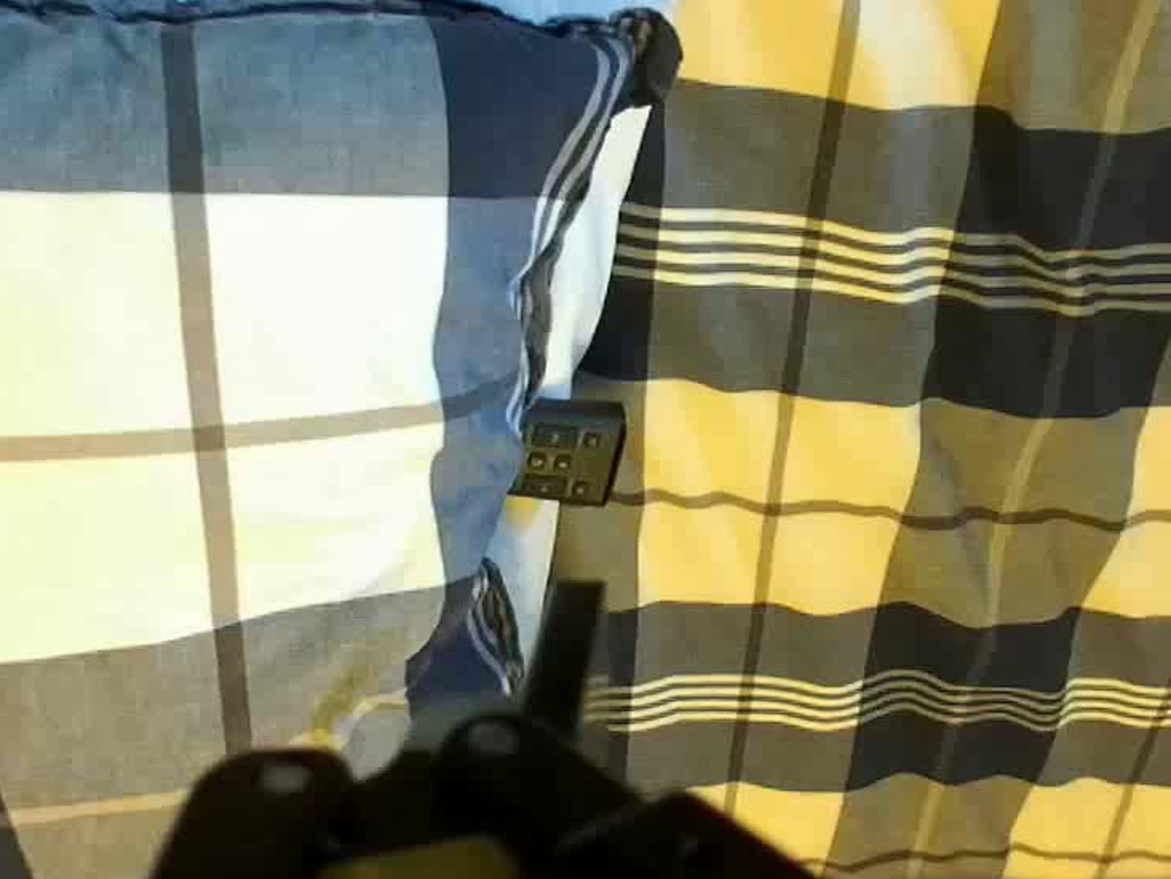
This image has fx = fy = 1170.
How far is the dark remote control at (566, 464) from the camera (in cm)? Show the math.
Actual size ≈ 4.8 cm
Endpoints: (561, 500), (577, 402)
Apparent size = √((577 − 561)² + (500 − 402)²) = 99 px
Depth = focal length × actual size / apparent size = 1170 × 4.8 / 99 = 56.7 cm
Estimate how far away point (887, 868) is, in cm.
88.8
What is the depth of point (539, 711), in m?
0.125
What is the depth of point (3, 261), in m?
0.345
